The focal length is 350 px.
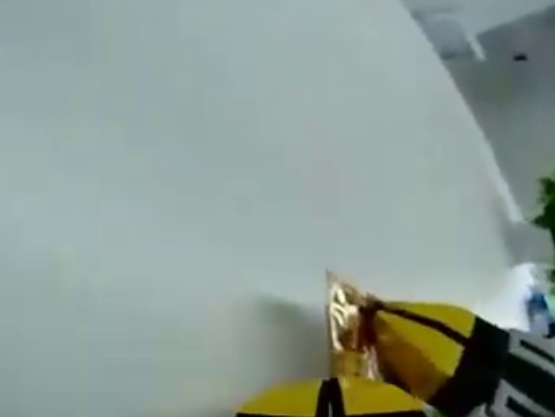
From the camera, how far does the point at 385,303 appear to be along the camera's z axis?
0.517 ft

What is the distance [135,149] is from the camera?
124mm

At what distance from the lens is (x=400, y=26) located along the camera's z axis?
629 millimetres

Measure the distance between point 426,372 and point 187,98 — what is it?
16.2 centimetres

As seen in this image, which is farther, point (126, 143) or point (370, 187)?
point (370, 187)

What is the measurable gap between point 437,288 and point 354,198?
0.452 feet

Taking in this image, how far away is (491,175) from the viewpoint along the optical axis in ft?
3.10

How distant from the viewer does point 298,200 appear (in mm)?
185

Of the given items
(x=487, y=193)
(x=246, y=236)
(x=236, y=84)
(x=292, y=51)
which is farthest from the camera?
(x=487, y=193)

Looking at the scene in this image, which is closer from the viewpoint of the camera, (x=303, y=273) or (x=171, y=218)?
(x=171, y=218)

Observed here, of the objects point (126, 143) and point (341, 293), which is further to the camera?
point (341, 293)

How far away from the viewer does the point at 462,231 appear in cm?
42.1

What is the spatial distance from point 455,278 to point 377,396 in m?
0.30

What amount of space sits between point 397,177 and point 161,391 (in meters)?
0.26

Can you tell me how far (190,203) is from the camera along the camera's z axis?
0.443 feet

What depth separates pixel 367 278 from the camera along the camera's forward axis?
207 mm

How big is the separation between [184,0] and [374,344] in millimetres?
212

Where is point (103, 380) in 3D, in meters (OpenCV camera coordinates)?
(-0.055, 0.051, 0.087)

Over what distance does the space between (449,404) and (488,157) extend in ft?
3.82

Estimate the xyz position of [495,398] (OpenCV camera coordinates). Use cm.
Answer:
(8.9, 7.9, 10.7)

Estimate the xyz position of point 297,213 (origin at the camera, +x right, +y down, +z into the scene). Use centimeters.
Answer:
(1.0, 0.3, 18.0)

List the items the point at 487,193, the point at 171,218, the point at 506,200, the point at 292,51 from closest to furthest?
the point at 171,218
the point at 292,51
the point at 487,193
the point at 506,200

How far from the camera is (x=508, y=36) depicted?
2.41 m
